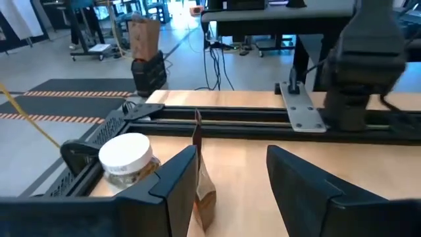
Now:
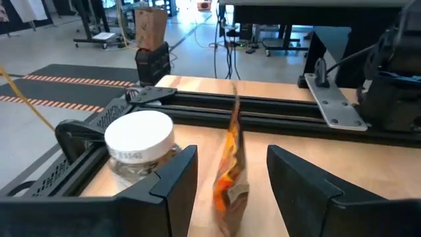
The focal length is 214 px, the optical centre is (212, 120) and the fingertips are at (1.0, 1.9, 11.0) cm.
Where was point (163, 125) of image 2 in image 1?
[142, 143]
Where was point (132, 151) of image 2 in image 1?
[119, 165]
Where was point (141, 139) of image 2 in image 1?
[126, 156]
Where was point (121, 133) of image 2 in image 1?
[112, 152]
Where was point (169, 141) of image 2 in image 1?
[147, 156]
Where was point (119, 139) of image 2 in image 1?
[110, 158]
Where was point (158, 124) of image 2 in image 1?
[139, 143]
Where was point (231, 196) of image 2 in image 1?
[198, 195]
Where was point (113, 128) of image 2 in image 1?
[106, 148]
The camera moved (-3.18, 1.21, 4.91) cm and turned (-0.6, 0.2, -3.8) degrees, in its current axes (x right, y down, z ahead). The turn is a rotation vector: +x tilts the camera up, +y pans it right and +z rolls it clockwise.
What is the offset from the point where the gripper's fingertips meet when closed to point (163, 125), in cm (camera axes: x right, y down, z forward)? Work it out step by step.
Same point in image 1: (142, 143)
Lens distortion: small
Without the rotation = (142, 143) rotated by (0.6, -0.2, 3.8) degrees = (140, 136)
Shift in x = 140 - 163 = -23 px
Pixels from centre = 140 - 212 = -72 px
Depth = (focal length * move right - pixels from centre * move ahead) / shift = (214 * (-3.18) - (-72) * 4.91) / (-23) = (-680.52 - (-353.52)) / (-23) = -327 / (-23) = 14.2 cm
Right of the camera = (x - centre x) * depth / focal length = (163 - 212) * 14.2 / 214 = -3.3 cm
Down from the camera = (y - centre y) * depth / focal length = (125 - 120) * 14.2 / 214 = 0.3 cm
Offset = (right, down, depth) - fingertips = (-3.3, 0.3, 14.2) - (1.0, 1.9, 11.0) = (-4.3, -1.6, 3.2) cm
If I closed now, would that point be between the fingertips? no
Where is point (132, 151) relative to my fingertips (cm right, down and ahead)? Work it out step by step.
Same point in image 1: (119, 165)
Lens distortion: small, but the parallax is too slight for a reliable depth
Estimated depth: about 13.0 cm
Right of the camera = (x - centre x) * depth / focal length = (132 - 212) * 13.0 / 214 = -4.9 cm
Down from the camera = (y - centre y) * depth / focal length = (151 - 120) * 13.0 / 214 = 1.9 cm
Offset = (right, down, depth) - fingertips = (-4.9, 1.9, 13.0) - (1.0, 1.9, 11.0) = (-5.9, 0.0, 2.0) cm
If I closed now, would that point be between the fingertips? no
